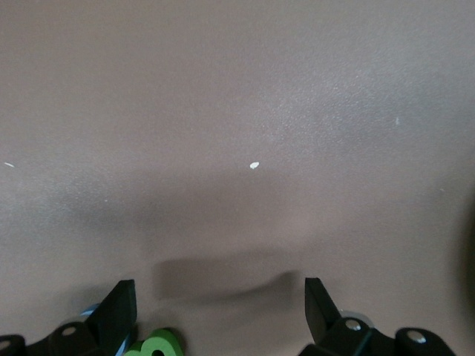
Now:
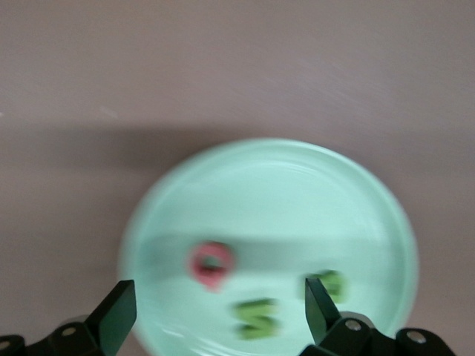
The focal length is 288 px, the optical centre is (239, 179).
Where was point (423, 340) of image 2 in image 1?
on the gripper
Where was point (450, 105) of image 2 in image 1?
out of view
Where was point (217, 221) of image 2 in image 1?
out of view
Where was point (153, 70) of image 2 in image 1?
[443, 56]
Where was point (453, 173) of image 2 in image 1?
out of view
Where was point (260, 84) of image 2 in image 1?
out of view
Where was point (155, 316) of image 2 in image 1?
out of view
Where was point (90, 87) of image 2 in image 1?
[373, 99]
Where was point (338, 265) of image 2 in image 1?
out of view
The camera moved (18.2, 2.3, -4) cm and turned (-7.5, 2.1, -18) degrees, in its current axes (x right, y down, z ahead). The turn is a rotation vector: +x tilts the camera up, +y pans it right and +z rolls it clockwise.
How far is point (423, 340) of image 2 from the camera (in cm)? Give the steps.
In image 1: it moves with the camera, so can't triangulate
Depth by eye ≈ 9.2 cm
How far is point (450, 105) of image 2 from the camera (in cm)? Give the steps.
In image 1: out of view, so can't triangulate
Depth by eye ≈ 19.6 cm
